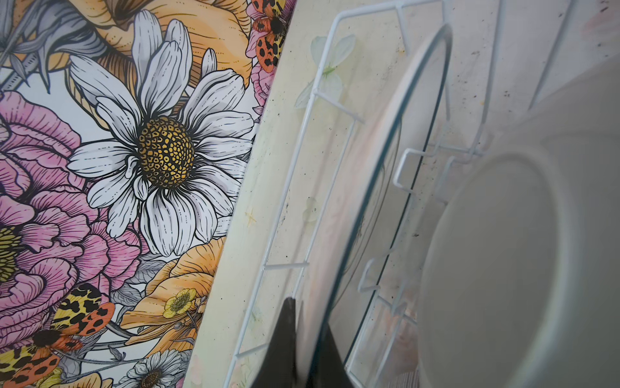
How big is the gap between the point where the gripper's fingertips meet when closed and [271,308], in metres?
0.270

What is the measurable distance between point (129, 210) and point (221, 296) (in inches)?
8.46

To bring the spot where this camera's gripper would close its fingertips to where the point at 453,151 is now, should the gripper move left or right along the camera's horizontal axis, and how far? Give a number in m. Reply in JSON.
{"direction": "right", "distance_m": 0.143}

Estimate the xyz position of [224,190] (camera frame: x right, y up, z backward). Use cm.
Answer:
(-15.2, -0.8, -42.4)

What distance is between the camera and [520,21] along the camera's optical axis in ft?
0.598

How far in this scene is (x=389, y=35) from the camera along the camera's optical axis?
25.7cm

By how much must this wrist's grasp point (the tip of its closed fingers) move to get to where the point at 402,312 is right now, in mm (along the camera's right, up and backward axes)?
(100, -66, -122)

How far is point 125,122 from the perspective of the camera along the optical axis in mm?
287

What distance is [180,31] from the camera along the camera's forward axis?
0.296m

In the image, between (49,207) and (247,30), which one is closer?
(49,207)

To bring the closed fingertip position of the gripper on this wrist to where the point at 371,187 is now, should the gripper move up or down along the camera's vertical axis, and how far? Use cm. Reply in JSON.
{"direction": "up", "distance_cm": 5.1}

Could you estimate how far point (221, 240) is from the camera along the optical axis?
458 millimetres

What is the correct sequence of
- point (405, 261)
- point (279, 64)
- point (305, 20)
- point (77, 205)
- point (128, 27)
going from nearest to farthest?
point (405, 261), point (128, 27), point (77, 205), point (305, 20), point (279, 64)

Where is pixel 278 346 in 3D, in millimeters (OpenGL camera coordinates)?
(-7, -46, -68)

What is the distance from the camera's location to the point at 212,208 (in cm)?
41.9

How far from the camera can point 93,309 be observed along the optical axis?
33.4 centimetres

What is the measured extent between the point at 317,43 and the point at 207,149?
239mm

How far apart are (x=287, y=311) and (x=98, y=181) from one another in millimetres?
337

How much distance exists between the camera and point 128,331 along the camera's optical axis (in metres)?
0.383

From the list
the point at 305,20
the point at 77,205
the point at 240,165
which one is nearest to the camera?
the point at 77,205

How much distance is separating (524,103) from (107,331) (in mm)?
605

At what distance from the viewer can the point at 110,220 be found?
31.1 cm

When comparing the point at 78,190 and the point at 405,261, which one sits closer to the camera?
the point at 405,261

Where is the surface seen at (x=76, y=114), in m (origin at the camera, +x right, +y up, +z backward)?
(-0.264, 0.078, -0.254)

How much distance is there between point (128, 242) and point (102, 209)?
2.49 inches

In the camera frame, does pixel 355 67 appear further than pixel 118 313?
No

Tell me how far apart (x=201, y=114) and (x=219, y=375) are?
432 mm
